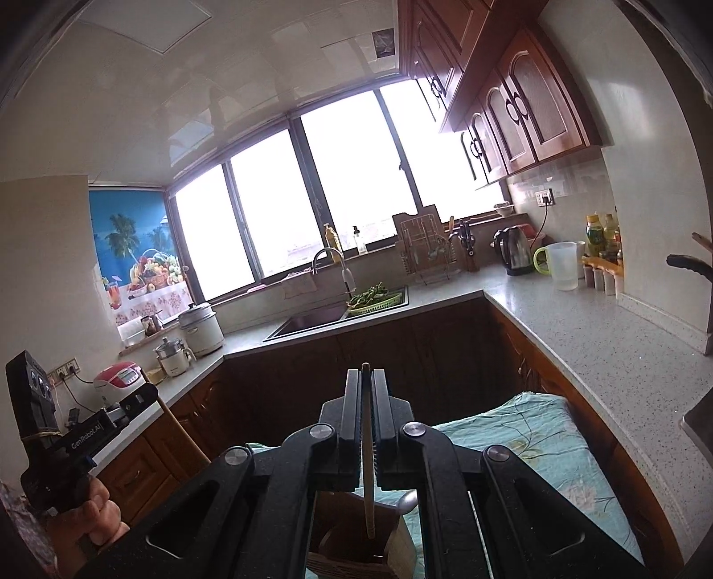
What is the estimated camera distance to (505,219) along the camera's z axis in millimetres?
1397

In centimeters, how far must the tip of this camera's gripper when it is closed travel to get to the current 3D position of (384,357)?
106.9

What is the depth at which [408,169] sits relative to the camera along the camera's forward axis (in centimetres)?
156.8

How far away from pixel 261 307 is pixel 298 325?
0.494 m

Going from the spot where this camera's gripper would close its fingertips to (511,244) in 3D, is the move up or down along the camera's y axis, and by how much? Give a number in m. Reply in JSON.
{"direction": "up", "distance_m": 0.299}

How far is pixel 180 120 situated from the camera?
1.081m

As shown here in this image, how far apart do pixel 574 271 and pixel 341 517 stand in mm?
929

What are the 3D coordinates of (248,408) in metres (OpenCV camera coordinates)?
(-0.651, 0.593, 1.405)

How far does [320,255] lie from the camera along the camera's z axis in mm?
1765

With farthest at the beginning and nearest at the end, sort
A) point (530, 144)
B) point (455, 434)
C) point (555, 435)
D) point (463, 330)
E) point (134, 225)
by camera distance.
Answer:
point (134, 225) → point (463, 330) → point (530, 144) → point (455, 434) → point (555, 435)

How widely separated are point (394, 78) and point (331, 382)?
6.310 feet

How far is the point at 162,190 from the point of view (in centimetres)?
173.5

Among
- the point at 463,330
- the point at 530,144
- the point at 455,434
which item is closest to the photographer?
the point at 455,434

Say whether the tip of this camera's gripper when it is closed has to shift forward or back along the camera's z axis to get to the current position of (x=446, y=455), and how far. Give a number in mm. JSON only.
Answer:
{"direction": "back", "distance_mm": 65}

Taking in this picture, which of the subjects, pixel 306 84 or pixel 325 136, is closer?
pixel 306 84

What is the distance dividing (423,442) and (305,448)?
0.109 ft

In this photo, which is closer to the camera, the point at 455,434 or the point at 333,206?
the point at 455,434

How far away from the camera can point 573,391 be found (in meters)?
0.403

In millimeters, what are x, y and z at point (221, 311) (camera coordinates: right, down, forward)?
(-1039, 51, 1845)

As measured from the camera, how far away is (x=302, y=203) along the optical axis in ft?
5.734

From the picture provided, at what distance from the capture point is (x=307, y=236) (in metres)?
1.796

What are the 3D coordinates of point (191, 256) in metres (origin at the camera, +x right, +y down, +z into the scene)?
(-1.414, -0.403, 1.946)

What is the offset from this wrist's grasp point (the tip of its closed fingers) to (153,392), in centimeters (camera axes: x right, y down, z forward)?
(-26.1, 7.2, 12.7)

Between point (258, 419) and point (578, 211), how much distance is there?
1.925m

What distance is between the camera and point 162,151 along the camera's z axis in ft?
4.198

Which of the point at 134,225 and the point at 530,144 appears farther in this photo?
the point at 134,225

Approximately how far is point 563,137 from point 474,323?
79.2 centimetres
